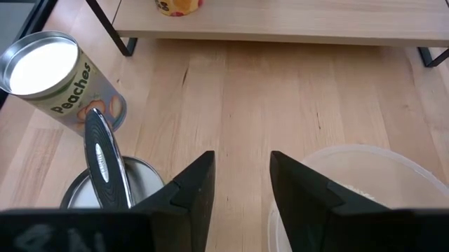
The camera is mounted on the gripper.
<question>How far forward must the end effector still travel before its fingertips come level with the white-topped can? Use centimeters. No need to be exact. Reply in plain English.</question>
<answer>9 cm along the approach axis.</answer>
<question>the move, not forward, that aims the claw at the white-topped can? Use centimeters. No need to be exact. Reply in plain English.</question>
<answer>Approximately 15 cm to the left and 3 cm up.</answer>
